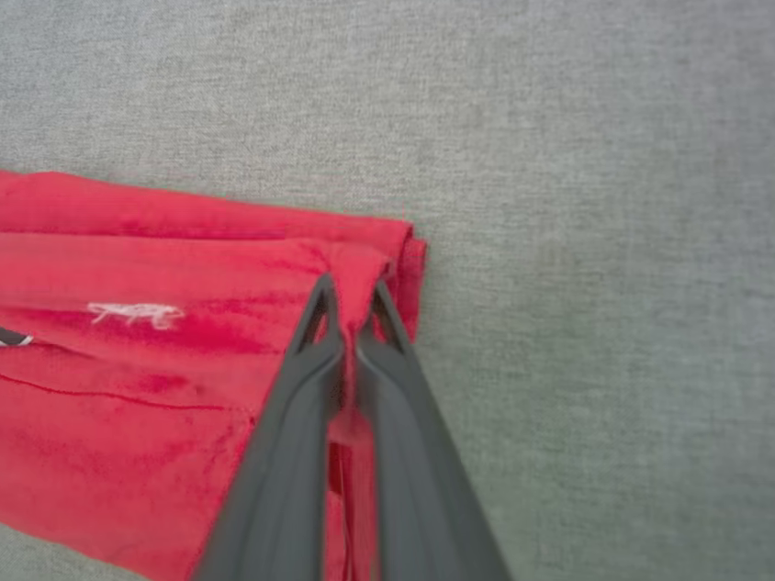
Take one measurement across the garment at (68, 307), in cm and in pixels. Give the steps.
Physical size ≈ 13.7 cm
Endpoints: (27, 532), (91, 181)
Size in pixels = √((91 - 27)² + (532 - 181)²) = 357 px
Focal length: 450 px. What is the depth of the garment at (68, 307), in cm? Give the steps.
Distance from the camera = focal length × physical size / size in pixels = 450 × 13.7 / 357 = 17.3 cm
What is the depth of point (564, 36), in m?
0.143
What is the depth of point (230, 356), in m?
0.146
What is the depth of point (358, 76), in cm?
15.8
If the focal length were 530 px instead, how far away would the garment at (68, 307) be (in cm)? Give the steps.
Distance from the camera = focal length × physical size / size in pixels = 530 × 13.7 / 357 = 20.3 cm
